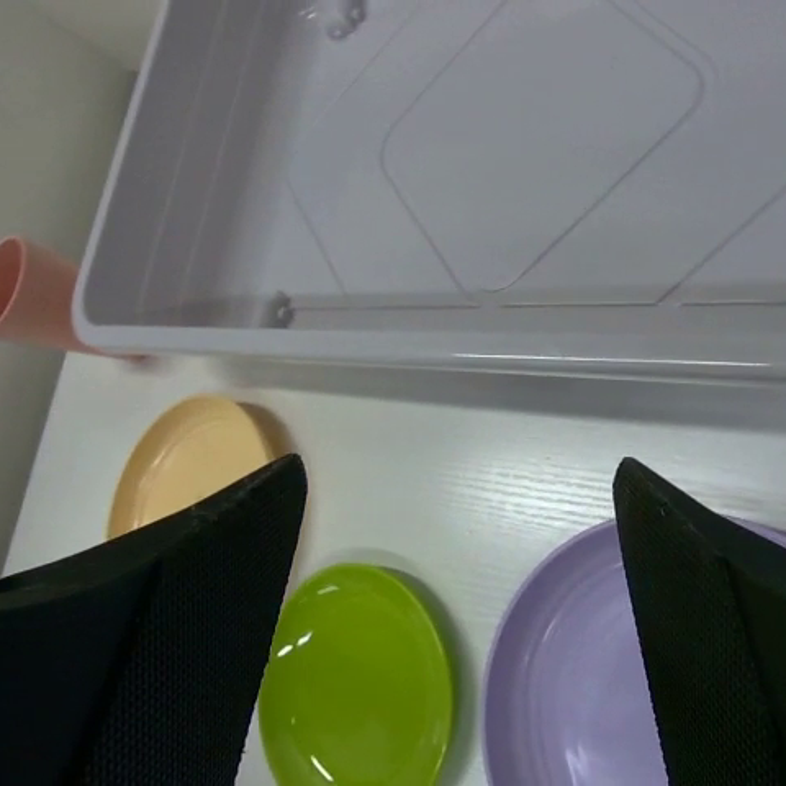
The vertical direction in the picture that takes the lilac plate at <569, 713> to the pale orange plate at <203, 442> is up.
The correct sideways move for the gripper to avoid the lilac plate at <569, 713> is to the left.
toward the pale orange plate at <203, 442>, the camera-relative depth direction for the lilac plate at <569, 713>: farther
Horizontal move in the image needed to bring the pale orange plate at <203, 442> to the lilac plate at <569, 713>: right.
